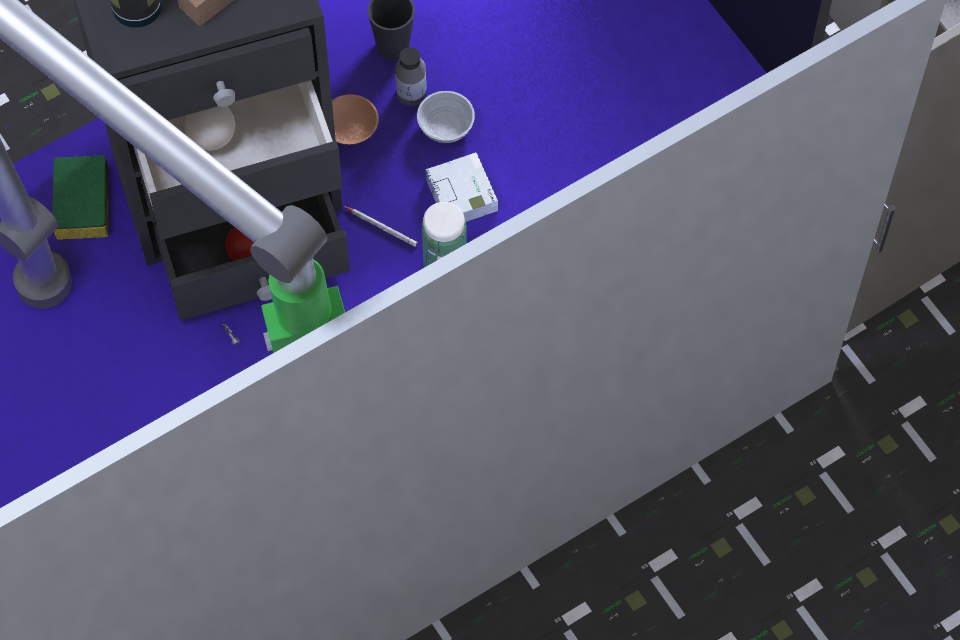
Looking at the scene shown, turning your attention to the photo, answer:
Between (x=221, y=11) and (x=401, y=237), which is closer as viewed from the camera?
(x=221, y=11)

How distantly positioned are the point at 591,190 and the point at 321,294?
13.79 inches

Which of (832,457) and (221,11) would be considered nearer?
(221,11)

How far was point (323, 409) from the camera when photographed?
308.2 centimetres

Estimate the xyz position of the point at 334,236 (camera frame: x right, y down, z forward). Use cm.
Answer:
(-19.8, -11.4, 347.2)

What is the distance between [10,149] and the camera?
4384 millimetres

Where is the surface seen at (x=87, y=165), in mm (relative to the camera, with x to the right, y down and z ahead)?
(-557, -219, 3616)

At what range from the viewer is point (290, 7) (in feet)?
10.428

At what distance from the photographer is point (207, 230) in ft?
11.791

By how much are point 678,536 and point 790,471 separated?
0.711 ft

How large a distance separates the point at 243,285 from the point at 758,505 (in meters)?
1.036

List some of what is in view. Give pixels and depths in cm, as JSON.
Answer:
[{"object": "bowl", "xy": [353, 119], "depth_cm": 368.8}, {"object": "pen", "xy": [382, 226], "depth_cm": 360.8}]

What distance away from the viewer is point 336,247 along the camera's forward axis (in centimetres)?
349.2

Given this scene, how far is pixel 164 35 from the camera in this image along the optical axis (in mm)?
3160

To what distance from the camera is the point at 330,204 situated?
3516 mm

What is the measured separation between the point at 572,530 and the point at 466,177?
2.306 feet

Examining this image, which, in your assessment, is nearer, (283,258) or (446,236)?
(283,258)

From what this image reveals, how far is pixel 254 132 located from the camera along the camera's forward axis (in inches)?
133.07
